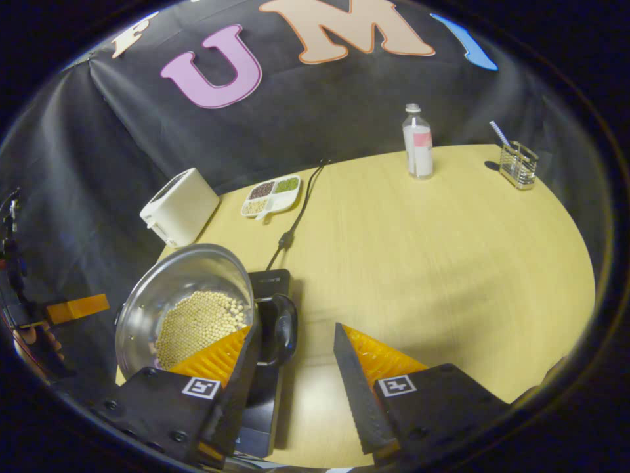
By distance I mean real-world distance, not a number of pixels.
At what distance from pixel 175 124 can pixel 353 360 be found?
32.12 inches

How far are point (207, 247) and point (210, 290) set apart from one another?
0.076 m

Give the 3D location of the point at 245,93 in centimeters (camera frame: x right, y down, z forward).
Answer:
(-18.7, -47.4, 45.4)

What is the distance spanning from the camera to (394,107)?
1.565 feet

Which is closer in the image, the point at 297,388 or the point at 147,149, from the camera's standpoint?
the point at 297,388

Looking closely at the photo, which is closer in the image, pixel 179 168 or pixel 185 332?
pixel 185 332

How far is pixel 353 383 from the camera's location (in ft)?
0.261

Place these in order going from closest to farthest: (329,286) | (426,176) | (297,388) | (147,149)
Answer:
1. (297,388)
2. (329,286)
3. (426,176)
4. (147,149)

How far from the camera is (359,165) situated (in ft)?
1.859

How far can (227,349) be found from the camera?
9.9 centimetres

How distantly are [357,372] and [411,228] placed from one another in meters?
0.316

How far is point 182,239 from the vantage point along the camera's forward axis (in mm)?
520

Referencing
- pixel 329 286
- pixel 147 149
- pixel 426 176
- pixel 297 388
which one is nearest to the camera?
pixel 297 388

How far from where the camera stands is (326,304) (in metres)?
0.289

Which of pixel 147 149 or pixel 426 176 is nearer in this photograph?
pixel 426 176

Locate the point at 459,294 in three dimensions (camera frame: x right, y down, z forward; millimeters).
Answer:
(201, 87, 230)

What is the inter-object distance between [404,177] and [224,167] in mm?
599

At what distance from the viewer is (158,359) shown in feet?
0.617

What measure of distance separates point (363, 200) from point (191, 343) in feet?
1.428

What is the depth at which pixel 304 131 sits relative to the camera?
0.583 meters

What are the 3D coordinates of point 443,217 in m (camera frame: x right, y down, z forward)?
(0.240, -0.042, 0.338)

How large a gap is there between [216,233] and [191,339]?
1.209 ft

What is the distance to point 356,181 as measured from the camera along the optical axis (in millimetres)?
511
